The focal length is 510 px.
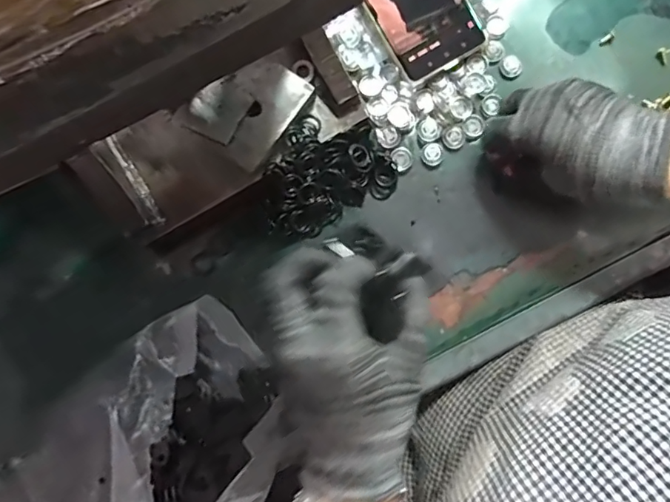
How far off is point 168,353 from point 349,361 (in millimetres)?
158

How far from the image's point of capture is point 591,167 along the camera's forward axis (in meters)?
0.302

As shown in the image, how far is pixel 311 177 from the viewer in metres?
0.386

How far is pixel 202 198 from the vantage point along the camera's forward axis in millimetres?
392

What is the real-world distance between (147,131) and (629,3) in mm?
407

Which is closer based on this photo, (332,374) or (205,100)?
(332,374)

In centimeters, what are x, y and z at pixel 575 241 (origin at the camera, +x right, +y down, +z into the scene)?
(19.2, -0.8, 38.5)

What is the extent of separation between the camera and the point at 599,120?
0.299 meters

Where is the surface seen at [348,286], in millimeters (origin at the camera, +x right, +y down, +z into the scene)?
(8, 18, 275)

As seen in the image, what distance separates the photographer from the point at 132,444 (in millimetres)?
352

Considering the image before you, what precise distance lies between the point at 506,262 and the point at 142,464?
0.938ft

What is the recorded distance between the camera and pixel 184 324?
1.267 feet

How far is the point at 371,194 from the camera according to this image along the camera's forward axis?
0.399m

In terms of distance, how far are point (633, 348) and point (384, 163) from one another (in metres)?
0.219

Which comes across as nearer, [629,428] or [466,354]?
[629,428]

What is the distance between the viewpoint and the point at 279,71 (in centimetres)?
37.1

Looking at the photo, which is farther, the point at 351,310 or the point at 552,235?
the point at 552,235

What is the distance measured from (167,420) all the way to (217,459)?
0.167 ft

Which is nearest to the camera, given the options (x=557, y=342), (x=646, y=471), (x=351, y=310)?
(x=646, y=471)

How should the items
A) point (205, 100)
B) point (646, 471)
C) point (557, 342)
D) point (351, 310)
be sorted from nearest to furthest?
point (646, 471)
point (351, 310)
point (557, 342)
point (205, 100)

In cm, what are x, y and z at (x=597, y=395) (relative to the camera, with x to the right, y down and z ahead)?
(13.0, 7.1, 24.6)

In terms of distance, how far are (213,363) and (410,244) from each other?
0.567 ft

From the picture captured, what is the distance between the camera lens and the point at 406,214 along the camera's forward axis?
1.303 feet
